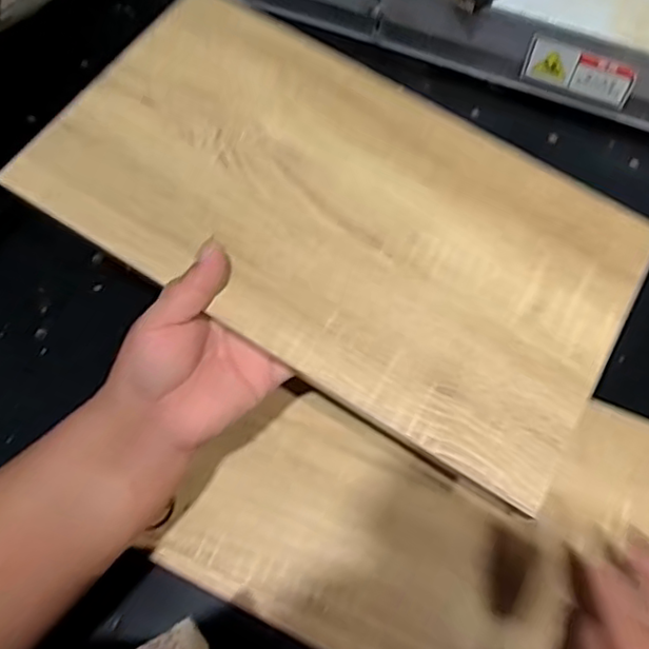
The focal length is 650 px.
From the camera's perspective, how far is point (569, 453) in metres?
0.444

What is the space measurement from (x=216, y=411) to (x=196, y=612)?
167mm

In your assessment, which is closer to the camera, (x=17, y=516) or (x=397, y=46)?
(x=17, y=516)

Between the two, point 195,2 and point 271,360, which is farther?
point 195,2

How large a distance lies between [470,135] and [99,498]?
1.004ft

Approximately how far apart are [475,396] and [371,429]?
0.111 m

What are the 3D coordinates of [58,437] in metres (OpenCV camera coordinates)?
(-0.140, 0.058, 0.369)

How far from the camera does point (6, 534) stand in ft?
1.139

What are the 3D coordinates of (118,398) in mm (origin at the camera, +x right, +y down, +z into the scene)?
(-108, 37, 361)

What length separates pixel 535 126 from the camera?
2.080ft

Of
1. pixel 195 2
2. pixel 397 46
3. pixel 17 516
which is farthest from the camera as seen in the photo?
pixel 397 46

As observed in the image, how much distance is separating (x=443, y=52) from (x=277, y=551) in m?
0.477

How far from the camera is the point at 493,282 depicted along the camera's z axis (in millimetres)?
383

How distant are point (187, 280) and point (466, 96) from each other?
0.423 meters

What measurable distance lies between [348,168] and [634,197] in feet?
1.112

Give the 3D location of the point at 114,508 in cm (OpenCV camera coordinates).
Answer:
(-10.9, 9.4, 36.5)

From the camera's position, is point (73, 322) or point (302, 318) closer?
point (302, 318)

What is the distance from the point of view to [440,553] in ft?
1.388

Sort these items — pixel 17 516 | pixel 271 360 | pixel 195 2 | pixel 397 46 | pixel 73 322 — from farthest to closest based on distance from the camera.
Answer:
1. pixel 397 46
2. pixel 73 322
3. pixel 195 2
4. pixel 271 360
5. pixel 17 516

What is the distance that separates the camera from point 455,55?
2.015 feet

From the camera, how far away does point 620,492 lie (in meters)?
0.434

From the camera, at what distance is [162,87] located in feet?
1.389

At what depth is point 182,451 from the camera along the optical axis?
1.223 ft
